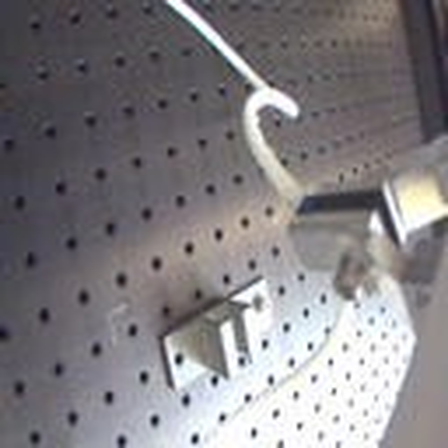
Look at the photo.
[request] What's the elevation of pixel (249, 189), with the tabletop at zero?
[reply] 0.0 centimeters
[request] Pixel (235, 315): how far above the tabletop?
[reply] 1.7 centimeters
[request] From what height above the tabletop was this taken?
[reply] 20.8 centimeters
